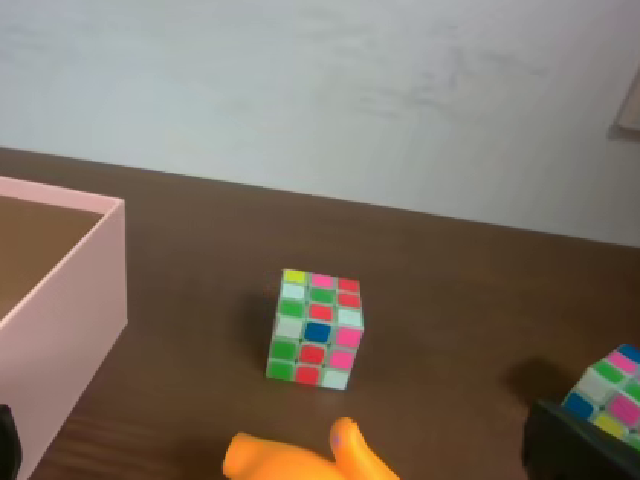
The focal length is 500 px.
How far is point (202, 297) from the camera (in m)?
0.413
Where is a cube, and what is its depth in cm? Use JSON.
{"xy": [318, 326], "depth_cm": 31.4}
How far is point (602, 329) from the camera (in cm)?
44.7
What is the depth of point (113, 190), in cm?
56.4
